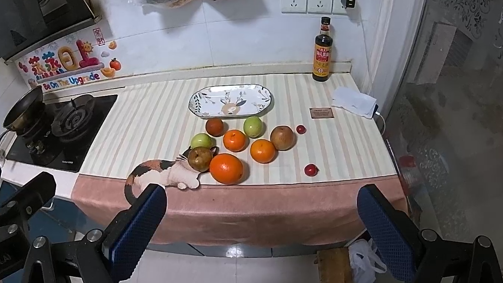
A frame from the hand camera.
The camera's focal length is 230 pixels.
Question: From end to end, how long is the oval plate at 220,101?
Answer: about 10.9 inches

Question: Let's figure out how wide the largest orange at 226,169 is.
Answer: about 3.3 inches

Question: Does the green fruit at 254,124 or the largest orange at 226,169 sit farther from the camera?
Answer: the green fruit

